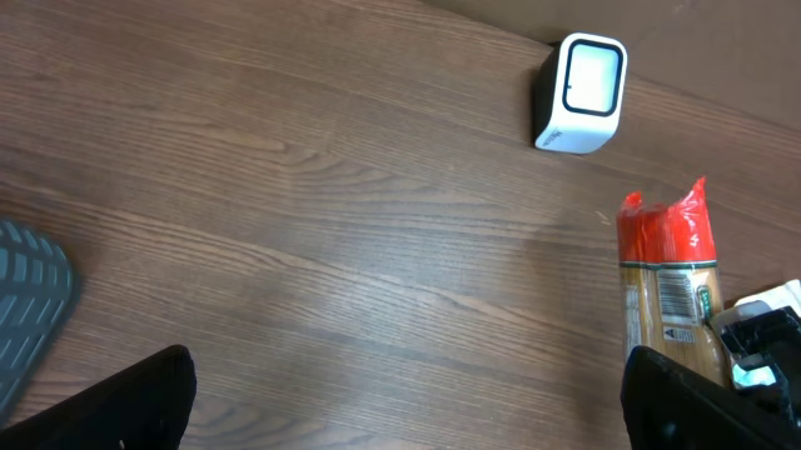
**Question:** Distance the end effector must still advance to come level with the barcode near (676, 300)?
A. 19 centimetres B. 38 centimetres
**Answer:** A

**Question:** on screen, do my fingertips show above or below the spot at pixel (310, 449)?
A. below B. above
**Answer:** B

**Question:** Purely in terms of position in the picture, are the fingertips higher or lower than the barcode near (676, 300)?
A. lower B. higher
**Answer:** A

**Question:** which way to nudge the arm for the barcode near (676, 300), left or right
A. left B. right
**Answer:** B

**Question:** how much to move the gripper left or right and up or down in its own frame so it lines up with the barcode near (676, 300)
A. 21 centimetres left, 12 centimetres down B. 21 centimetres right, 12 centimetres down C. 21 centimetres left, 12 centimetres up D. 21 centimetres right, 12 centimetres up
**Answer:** B

